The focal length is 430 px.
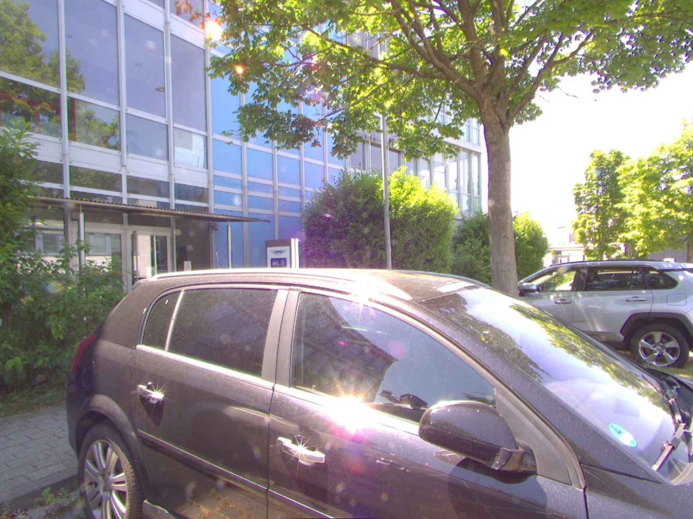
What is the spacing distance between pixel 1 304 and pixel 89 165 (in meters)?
5.20

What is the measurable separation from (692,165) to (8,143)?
2502 cm

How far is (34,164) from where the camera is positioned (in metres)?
5.06

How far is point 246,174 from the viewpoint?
1245 cm

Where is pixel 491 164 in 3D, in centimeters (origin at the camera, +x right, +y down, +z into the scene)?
(177, -112, 529)

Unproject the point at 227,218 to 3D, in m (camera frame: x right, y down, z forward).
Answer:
(-2.77, -0.92, 9.78)

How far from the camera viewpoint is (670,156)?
20572 millimetres

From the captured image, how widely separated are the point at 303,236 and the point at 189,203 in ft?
14.2

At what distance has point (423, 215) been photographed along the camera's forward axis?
1149 cm

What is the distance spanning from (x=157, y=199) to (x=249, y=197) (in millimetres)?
3029

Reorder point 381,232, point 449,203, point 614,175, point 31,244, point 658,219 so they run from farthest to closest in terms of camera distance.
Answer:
1. point 614,175
2. point 658,219
3. point 449,203
4. point 381,232
5. point 31,244

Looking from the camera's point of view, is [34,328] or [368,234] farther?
[368,234]

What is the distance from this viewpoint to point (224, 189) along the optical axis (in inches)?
466

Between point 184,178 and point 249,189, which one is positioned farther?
point 249,189

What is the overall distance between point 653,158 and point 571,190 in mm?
6519

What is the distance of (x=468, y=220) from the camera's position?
64.4 ft

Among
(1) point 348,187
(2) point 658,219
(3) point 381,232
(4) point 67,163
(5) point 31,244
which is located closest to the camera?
(5) point 31,244

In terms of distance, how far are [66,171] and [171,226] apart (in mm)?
4191

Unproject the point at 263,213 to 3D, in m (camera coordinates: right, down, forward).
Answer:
(-2.56, -1.37, 12.96)

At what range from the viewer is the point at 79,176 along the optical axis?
959 centimetres

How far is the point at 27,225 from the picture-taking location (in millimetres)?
4661

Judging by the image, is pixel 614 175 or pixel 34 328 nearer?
pixel 34 328

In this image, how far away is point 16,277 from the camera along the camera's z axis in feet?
14.8
